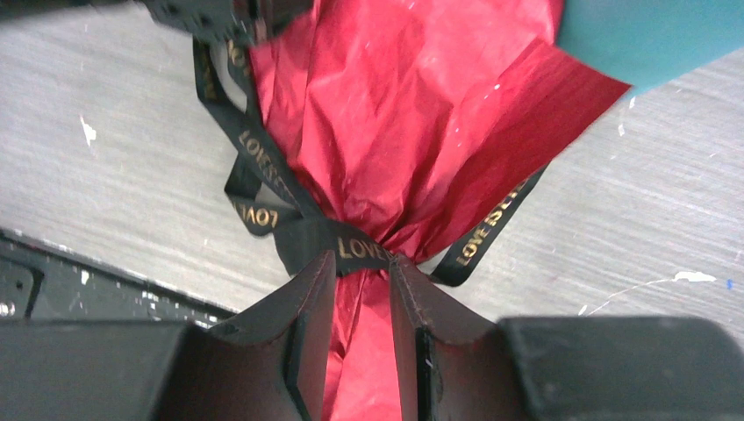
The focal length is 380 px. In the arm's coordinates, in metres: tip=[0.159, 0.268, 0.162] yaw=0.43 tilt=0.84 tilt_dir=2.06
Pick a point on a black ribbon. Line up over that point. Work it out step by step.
Black ribbon: at (346, 243)
Where the gripper would land: (374, 232)
Error right in the image ≈ -0.019 m
Error up in the image ≈ -0.006 m
Image right, in the arm's axes = (cos(yaw), sin(yaw)) = (cos(0.43), sin(0.43)) = (0.909, 0.417)
Image up, in the arm's axes = (-sin(yaw), cos(yaw)) = (-0.417, 0.909)
Move = error right · image right + error up · image up = -0.019 · (0.909, 0.417) + (-0.006) · (-0.417, 0.909) = (-0.015, -0.013) m
Goal = tip + move = (0.159, 0.268) + (-0.015, -0.013) = (0.144, 0.255) m
Length of the move = √((-0.015)² + (-0.013)²) = 0.01985 m
Lined up already (within 0.02 m)? 0.01985 < 0.02, so yes
